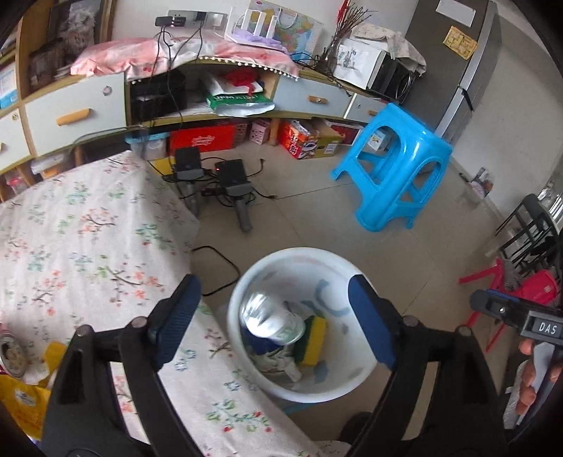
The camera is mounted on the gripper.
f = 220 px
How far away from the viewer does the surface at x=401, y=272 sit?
70.9 cm.
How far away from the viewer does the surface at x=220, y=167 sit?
61.3 cm.
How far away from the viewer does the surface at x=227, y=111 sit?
69.1 cm.
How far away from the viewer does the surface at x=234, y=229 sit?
65.2 cm.
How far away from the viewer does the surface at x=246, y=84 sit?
73.5 cm.
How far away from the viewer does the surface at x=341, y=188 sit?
95.1 cm.
